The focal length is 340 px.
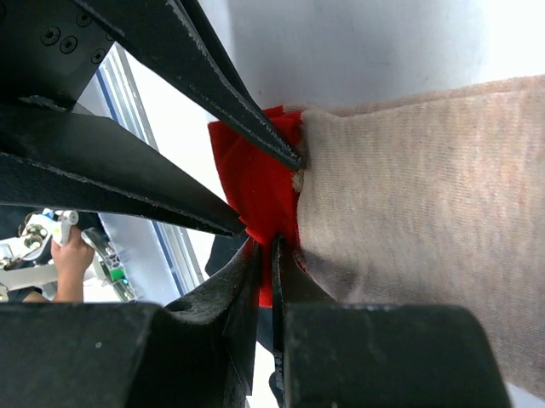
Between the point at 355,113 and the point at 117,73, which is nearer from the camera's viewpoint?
the point at 355,113

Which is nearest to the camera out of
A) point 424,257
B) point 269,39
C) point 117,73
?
point 424,257

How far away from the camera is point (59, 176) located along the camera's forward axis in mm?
84

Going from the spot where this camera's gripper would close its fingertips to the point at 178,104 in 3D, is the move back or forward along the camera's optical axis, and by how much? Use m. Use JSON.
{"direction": "forward", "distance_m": 0.061}

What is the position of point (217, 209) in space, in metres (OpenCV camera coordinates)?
(-0.022, 0.003, 0.119)

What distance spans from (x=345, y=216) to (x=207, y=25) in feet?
0.265

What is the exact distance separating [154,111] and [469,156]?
0.225 meters

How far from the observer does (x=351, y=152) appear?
0.345ft

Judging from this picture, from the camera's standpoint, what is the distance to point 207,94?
8.6 cm

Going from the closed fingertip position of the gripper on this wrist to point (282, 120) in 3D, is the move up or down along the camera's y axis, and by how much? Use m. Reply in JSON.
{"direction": "up", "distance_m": 0.048}

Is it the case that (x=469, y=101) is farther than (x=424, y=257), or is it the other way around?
(x=424, y=257)

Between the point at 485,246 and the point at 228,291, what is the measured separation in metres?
0.066

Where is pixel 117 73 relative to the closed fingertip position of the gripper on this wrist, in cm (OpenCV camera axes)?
(-12.9, -12.5, 12.6)

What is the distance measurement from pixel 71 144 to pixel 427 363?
9.6 cm

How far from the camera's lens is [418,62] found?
0.280 feet

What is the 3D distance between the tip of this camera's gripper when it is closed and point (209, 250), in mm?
125

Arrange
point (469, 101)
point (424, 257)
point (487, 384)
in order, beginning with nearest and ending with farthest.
point (487, 384) → point (469, 101) → point (424, 257)

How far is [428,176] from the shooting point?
89 millimetres

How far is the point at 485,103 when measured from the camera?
0.237 feet

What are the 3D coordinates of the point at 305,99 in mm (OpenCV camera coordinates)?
(9, -38, 122)

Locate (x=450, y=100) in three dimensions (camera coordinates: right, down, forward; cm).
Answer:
(4.0, -2.4, 7.8)

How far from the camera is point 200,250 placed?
0.280 metres

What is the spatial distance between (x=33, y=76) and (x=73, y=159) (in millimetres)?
43

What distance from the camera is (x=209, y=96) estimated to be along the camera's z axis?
8.7 centimetres

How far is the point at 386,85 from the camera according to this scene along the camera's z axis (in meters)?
0.095

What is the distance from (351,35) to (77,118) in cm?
8.8
